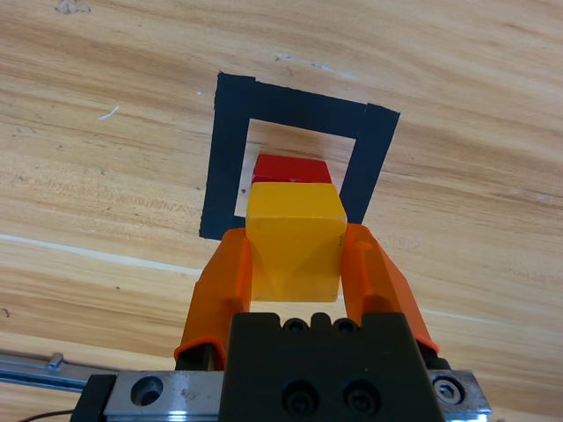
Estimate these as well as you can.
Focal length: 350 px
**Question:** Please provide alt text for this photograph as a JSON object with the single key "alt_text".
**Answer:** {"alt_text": "A gripper holds a yellow cube above a wooden surface, with a red block partly visible inside an outline of black tape."}

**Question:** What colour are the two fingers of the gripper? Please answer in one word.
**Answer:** Orange

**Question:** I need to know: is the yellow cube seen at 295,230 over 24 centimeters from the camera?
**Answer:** no

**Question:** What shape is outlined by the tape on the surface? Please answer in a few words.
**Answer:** A roughly square outline

